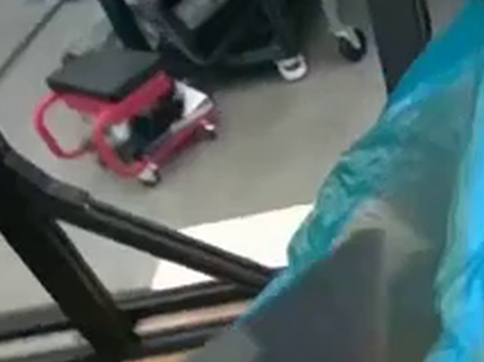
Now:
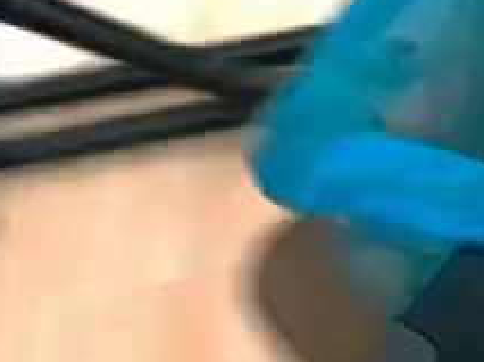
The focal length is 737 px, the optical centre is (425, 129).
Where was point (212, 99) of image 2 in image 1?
hidden
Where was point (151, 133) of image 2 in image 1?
hidden
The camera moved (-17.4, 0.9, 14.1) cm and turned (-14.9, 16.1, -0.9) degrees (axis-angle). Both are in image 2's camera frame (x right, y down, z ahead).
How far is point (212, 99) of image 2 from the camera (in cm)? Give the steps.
In image 1: hidden, so can't triangulate
Estimated depth ≈ 54.3 cm
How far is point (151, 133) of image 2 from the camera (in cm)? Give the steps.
In image 1: hidden, so can't triangulate
Estimated depth ≈ 53.7 cm
